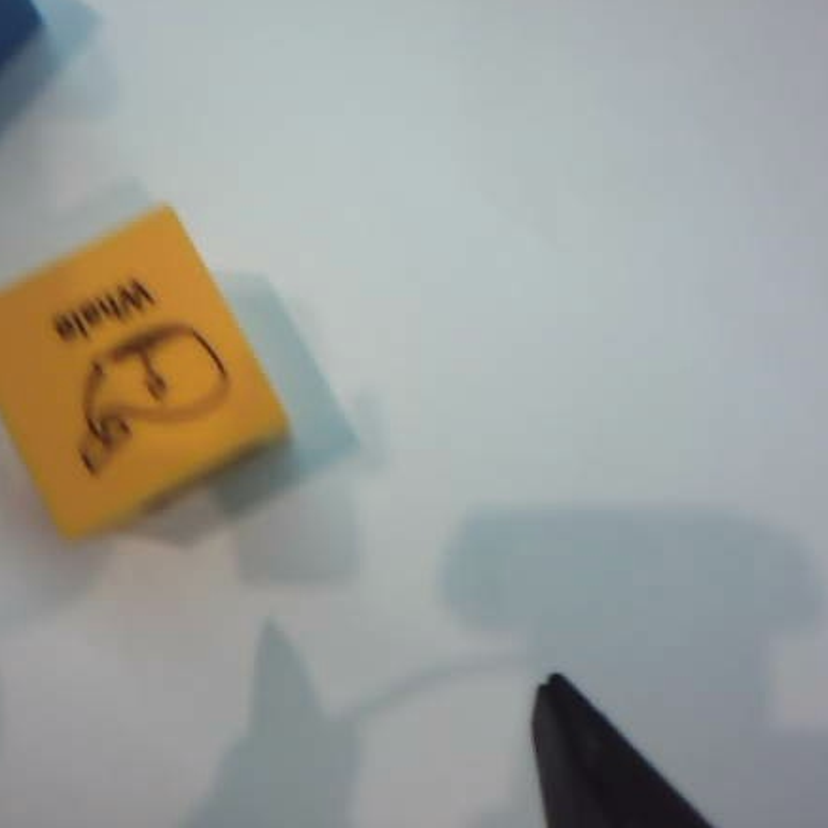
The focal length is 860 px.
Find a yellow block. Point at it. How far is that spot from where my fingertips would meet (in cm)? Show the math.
Where the fingertips would meet: at (229, 706), depth ≈ 9.6 cm
Yellow block: at (124, 378), depth ≈ 17.0 cm
Ahead = object depth − fingertip depth = 17.0 − 9.6 = 7.4 cm
Right of the fingertips ≈ -2.8 cm
Down from the fingertips ≈ -3.6 cm
Distance = √(ahead² + right² + down²) = √(7.4² + (-2.8)² + (-3.6)²) = 8.7 cm
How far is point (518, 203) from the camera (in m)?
0.228
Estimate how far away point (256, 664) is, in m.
0.209
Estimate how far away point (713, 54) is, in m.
0.236
